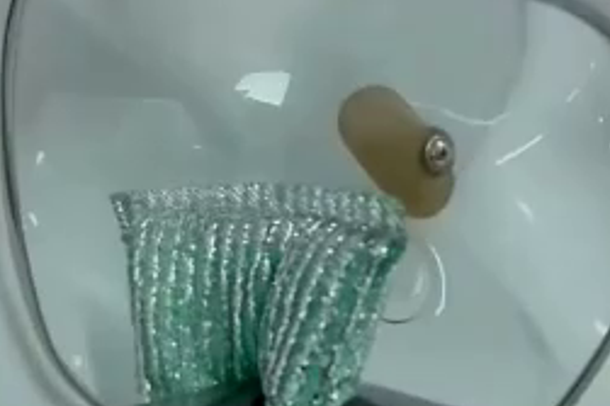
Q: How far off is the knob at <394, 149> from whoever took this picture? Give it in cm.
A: About 15.4 cm
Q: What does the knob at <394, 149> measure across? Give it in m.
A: About 0.036 m
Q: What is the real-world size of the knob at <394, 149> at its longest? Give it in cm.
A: About 6.7 cm
